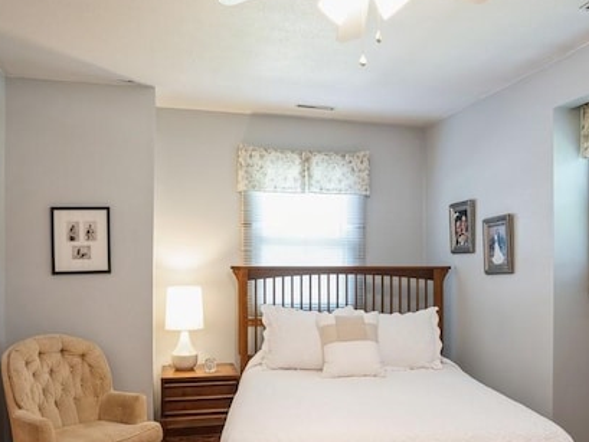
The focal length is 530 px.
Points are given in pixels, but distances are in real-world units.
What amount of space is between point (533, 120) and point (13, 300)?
3.51 m

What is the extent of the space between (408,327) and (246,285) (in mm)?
1240

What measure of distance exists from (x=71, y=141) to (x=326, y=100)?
1801 mm

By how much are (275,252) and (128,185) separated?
1308mm

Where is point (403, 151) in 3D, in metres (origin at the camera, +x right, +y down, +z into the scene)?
(0.98, -0.61, 4.77)

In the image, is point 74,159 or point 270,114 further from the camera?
point 270,114

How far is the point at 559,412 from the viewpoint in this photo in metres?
3.09

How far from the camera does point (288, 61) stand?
3.22 metres

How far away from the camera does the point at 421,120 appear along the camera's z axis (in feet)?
15.0

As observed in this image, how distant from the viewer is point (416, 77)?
349 centimetres

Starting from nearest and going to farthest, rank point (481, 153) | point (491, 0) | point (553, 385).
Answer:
point (491, 0) → point (553, 385) → point (481, 153)

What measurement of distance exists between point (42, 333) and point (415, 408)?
2416 mm

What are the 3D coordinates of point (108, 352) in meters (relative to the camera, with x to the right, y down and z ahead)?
(-1.24, 0.88, 3.52)

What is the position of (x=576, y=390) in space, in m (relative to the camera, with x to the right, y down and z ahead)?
(1.71, 1.03, 3.13)

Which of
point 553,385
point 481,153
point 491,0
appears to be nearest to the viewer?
point 491,0

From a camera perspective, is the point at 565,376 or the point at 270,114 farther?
the point at 270,114

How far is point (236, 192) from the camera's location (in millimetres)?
4330

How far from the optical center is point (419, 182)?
4.79 meters

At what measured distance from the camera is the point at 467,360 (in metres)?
4.04

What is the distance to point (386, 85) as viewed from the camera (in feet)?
12.0

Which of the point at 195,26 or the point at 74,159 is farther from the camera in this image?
the point at 74,159

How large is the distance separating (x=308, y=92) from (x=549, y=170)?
168 cm

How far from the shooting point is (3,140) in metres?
3.43
